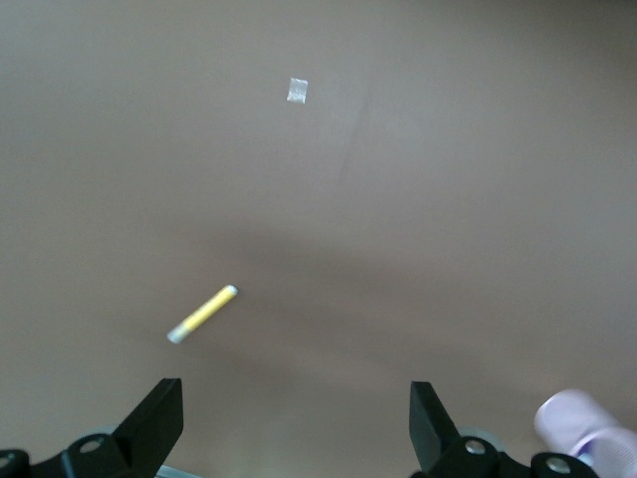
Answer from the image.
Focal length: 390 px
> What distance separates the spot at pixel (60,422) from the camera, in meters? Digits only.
0.653
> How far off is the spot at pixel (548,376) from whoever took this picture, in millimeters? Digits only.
577
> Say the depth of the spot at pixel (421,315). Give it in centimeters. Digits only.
56.8
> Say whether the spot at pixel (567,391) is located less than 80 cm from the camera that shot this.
Yes
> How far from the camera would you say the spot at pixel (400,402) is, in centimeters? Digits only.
60.1
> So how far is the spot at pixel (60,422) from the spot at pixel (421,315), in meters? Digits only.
0.632
